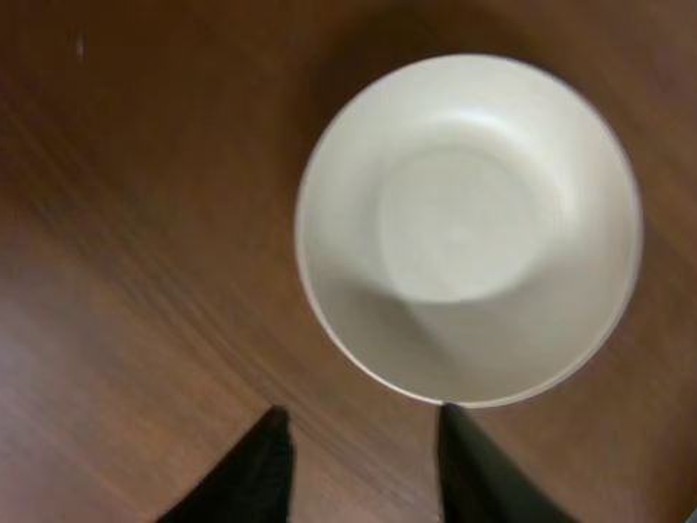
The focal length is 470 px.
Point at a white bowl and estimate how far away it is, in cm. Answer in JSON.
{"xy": [469, 209], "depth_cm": 31.9}
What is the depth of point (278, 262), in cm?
30.7
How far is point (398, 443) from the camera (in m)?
0.32
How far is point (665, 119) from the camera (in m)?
0.34
